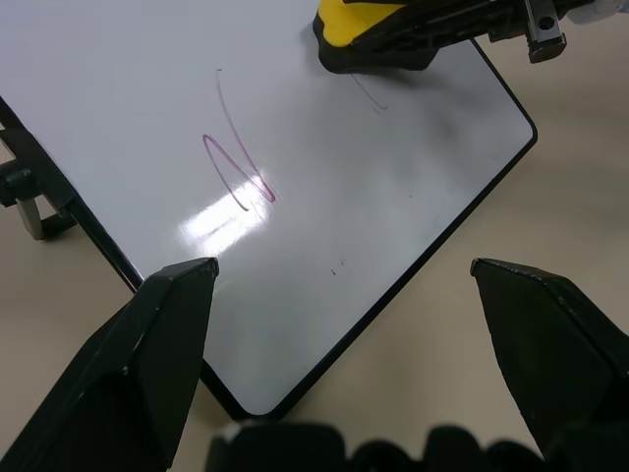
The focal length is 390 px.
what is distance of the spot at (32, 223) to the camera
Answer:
19.0 cm
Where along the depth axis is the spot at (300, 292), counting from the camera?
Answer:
16.5 cm
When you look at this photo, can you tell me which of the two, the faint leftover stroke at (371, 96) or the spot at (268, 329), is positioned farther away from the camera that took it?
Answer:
the faint leftover stroke at (371, 96)
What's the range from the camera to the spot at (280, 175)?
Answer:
17.6 cm
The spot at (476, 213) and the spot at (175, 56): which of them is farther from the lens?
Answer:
the spot at (476, 213)
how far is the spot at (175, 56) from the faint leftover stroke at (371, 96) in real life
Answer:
10.3 cm
